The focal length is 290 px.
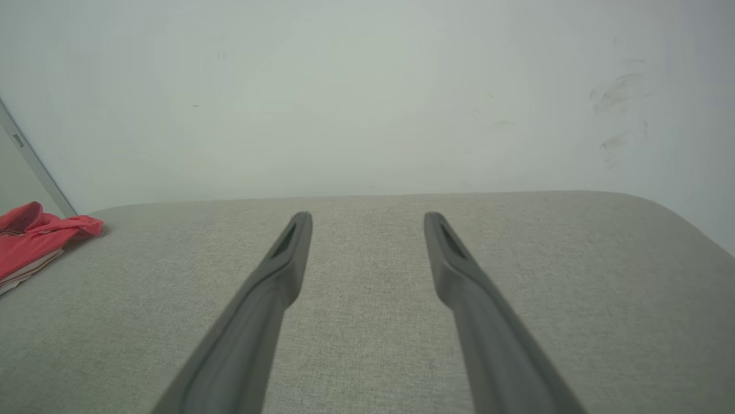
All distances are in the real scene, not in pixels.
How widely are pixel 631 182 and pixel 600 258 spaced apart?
0.403 metres

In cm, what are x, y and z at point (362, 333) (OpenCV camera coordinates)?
(-0.4, 11.3, 25.5)

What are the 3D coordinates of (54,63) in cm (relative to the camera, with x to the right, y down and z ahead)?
(-75.5, -34.5, 62.3)

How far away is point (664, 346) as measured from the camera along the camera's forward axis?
0.215 m

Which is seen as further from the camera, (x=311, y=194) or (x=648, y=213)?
(x=311, y=194)

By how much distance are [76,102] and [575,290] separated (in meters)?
1.071

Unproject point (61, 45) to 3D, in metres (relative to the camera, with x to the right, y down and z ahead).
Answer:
(-0.710, -0.374, 0.598)

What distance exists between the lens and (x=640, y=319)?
23.8 cm

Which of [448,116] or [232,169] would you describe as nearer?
[448,116]

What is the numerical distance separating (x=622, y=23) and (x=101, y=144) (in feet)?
3.848

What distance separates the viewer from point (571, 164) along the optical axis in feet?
1.859

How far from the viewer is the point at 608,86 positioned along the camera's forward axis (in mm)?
487

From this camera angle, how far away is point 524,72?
499 mm

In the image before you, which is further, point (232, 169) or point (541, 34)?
point (232, 169)

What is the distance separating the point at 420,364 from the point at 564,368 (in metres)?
0.109

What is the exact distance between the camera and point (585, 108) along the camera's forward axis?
512 mm

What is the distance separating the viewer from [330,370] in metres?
0.229

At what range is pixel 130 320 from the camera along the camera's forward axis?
11.52 inches

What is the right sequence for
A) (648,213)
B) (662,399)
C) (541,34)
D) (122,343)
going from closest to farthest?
(662,399) < (122,343) < (648,213) < (541,34)

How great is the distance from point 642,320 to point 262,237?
42.4 centimetres

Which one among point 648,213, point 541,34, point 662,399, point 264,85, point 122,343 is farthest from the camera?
point 264,85

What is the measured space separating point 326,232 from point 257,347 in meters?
0.329

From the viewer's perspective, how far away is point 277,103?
1.942ft
